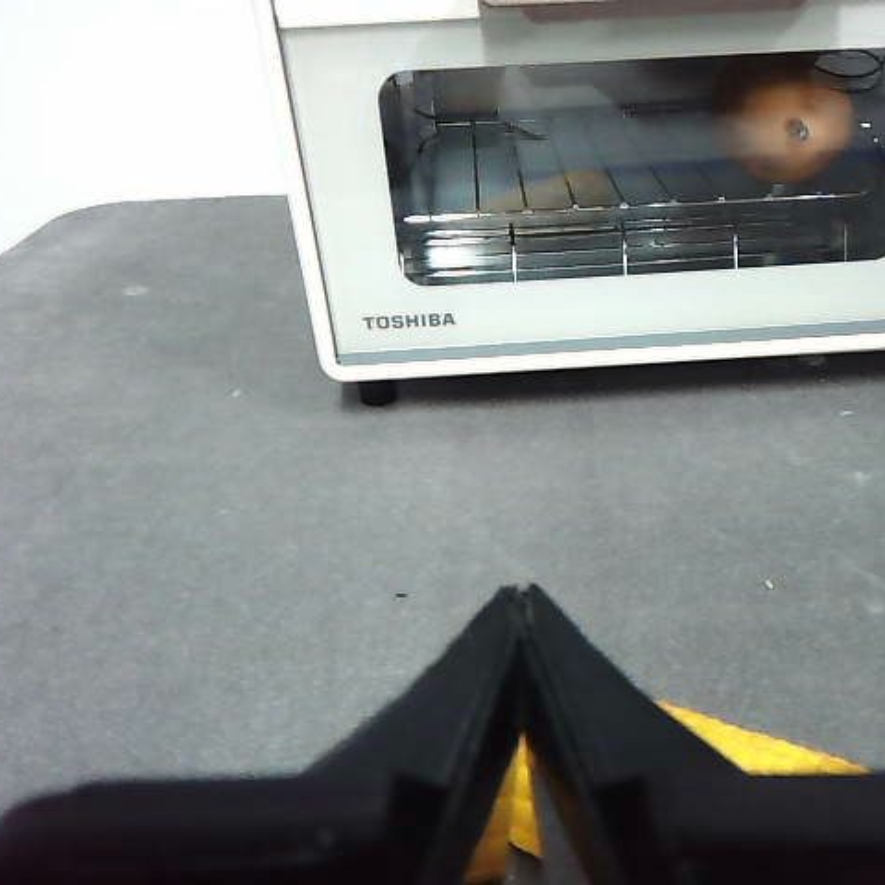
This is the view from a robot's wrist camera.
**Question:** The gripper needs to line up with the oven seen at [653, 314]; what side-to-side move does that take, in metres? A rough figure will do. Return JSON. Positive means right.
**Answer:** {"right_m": 0.06}

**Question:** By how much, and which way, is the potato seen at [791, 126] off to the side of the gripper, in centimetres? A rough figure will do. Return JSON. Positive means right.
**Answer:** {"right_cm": 11}

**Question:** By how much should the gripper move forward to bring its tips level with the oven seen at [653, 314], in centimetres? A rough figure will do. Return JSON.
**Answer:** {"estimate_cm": 28}

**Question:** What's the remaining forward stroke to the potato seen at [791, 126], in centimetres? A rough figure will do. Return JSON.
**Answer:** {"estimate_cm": 26}

